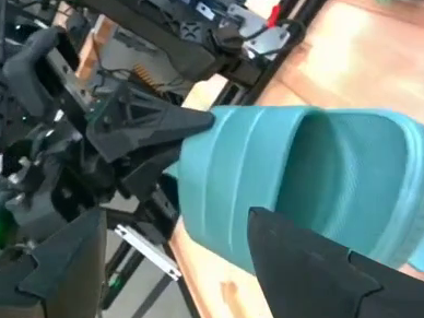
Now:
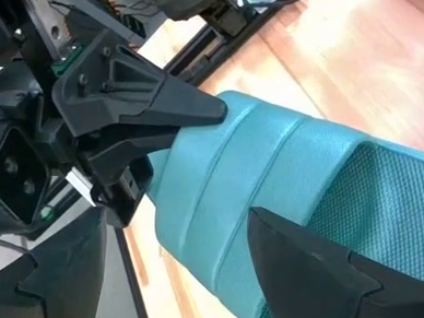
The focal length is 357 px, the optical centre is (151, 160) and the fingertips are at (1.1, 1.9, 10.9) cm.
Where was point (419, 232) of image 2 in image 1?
[387, 187]
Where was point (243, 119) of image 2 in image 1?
[226, 121]
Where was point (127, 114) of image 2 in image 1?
[143, 138]
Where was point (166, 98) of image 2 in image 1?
[168, 120]
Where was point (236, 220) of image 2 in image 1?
[232, 200]
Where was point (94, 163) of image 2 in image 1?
[129, 183]
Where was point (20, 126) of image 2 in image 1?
[69, 165]
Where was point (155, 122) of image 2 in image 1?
[164, 139]
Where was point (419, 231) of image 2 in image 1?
[387, 186]
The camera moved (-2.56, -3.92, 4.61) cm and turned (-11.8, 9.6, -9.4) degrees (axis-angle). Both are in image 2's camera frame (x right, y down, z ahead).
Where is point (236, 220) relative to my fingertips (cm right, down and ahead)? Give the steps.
Match in image 1: (232, 200)
Lens distortion: small
Corrected for the turn = (232, 200) rotated by (11.8, -9.6, 9.4) degrees = (169, 134)
Parallax in y = 134 − 220 = -86 px
Pixels from centre = 134 − 160 = -26 px
Depth = (focal length × move down − pixels from centre × move ahead) ÷ parallax = (357 × (-3.92) − (-26) × 4.61) ÷ (-86) = (-1399.44 − (-119.86)) ÷ (-86) = -1279.58 ÷ (-86) = 14.9 cm
Right of the camera = (x − centre x) × depth ÷ focal length = (236 − 151) × 14.9 ÷ 357 = 3.5 cm
Down from the camera = (y − centre y) × depth ÷ focal length = (220 − 160) × 14.9 ÷ 357 = 2.5 cm
Offset = (right, down, depth) − fingertips = (3.5, 2.5, 14.9) − (1.1, 1.9, 10.9) = (2.4, 0.6, 4.0) cm
Between the fingers? no
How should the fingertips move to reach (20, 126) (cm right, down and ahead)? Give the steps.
Match in image 1: (69, 165)
Lens distortion: small
Corrected for the turn = (69, 165) rotated by (11.8, -9.6, 9.4) degrees = (7, 69)
Parallax in y = 69 − 126 = -57 px
Pixels from centre = 69 − 160 = -91 px
Depth = (focal length × move down − pixels from centre × move ahead) ÷ parallax = (357 × (-3.92) − (-91) × 4.61) ÷ (-57) = (-1399.44 − (-419.51)) ÷ (-57) = -979.93 ÷ (-57) = 17.2 cm
Right of the camera = (x − centre x) × depth ÷ focal length = (20 − 151) × 17.2 ÷ 357 = -6.3 cm
Down from the camera = (y − centre y) × depth ÷ focal length = (126 − 160) × 17.2 ÷ 357 = -1.6 cm
Offset = (right, down, depth) − fingertips = (-6.3, -1.6, 17.2) − (1.1, 1.9, 10.9) = (-7.4, -3.5, 6.3) cm
Between the fingers? no
